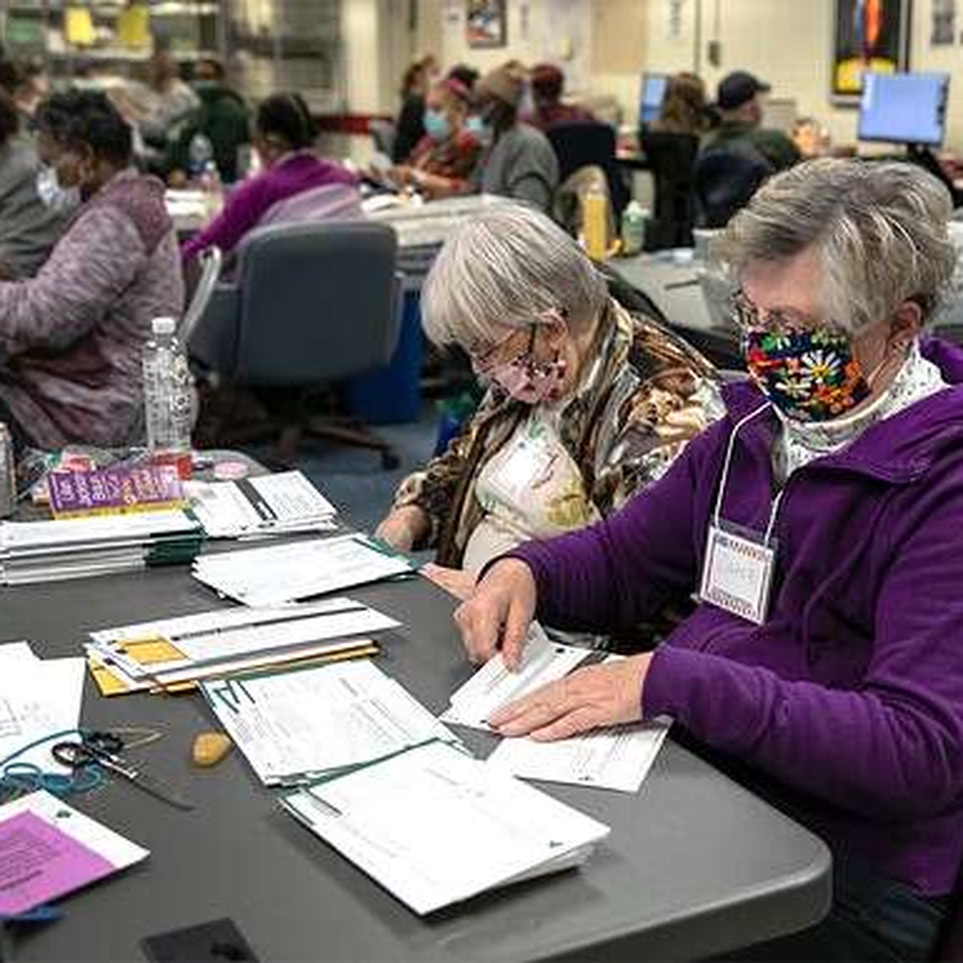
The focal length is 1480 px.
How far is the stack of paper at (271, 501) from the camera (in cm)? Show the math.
Opposite edges: (190, 513), (327, 500)
Actual size ≈ 20.1 cm
Size in the image = √((327 − 190)² + (513 − 500)²) = 138 px
Depth = focal length × actual size ÷ size in the image = 1480 × 20.1 ÷ 138 = 215.6 cm
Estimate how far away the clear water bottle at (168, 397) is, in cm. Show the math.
Opposite edges: (174, 317), (180, 478)
Actual size ≈ 27.9 cm
Size in the image = √((180 − 174)² + (478 − 317)²) = 161 px
Depth = focal length × actual size ÷ size in the image = 1480 × 27.9 ÷ 161 = 256.5 cm
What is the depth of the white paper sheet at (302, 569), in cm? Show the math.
Opposite edges: (205, 586), (402, 556)
Actual size ≈ 25.4 cm
Size in the image = √((402 − 205)² + (586 − 556)²) = 199 px
Depth = focal length × actual size ÷ size in the image = 1480 × 25.4 ÷ 199 = 188.9 cm
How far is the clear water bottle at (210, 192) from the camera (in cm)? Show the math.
Opposite edges: (206, 161), (218, 213)
Actual size ≈ 24.9 cm
Size in the image = √((218 − 206)² + (213 − 161)²) = 53 px
Depth = focal length × actual size ÷ size in the image = 1480 × 24.9 ÷ 53 = 695.3 cm
